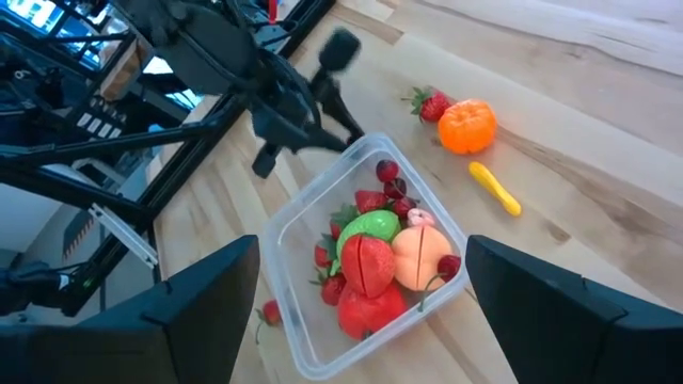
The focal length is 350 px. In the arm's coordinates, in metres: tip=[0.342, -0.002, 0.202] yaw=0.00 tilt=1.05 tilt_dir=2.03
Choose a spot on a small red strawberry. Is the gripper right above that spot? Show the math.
Small red strawberry: pixel (269, 313)
Where the gripper would land: (528, 332)
Gap right in the picture ≈ -0.253 m
Gap up in the picture ≈ 0.038 m
Picture right, in the arm's axes = (cos(yaw), sin(yaw)) = (cos(0.00), sin(0.00)) = (1.000, 0.000)
Picture up, in the arm's axes = (-sin(yaw), cos(yaw)) = (0.000, 1.000)
Move = gap right × picture right + gap up × picture up = -0.253 × (1.000, 0.000) + 0.038 × (0.000, 1.000) = (-0.253, 0.038) m
Target = tip + move = (0.342, -0.002) + (-0.253, 0.038) = (0.089, 0.036) m
Distance to move = √((-0.253)² + 0.038²) = 0.256 m
Lined up (within 0.02 m)? 0.256 ≥ 0.02, so no
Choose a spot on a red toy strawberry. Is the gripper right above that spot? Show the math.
Red toy strawberry: pixel (430, 102)
Where the gripper would land: (528, 332)
Gap right in the picture ≈ -0.033 m
Gap up in the picture ≈ 0.220 m
Picture right, in the arm's axes = (cos(yaw), sin(yaw)) = (cos(0.00), sin(0.00)) = (1.000, 0.000)
Picture up, in the arm's axes = (-sin(yaw), cos(yaw)) = (0.000, 1.000)
Move = gap right × picture right + gap up × picture up = -0.033 × (1.000, 0.000) + 0.220 × (0.000, 1.000) = (-0.033, 0.220) m
Target = tip + move = (0.342, -0.002) + (-0.033, 0.220) = (0.309, 0.218) m
Distance to move = √((-0.033)² + 0.220²) = 0.222 m
Lined up (within 0.02 m)? 0.222 ≥ 0.02, so no
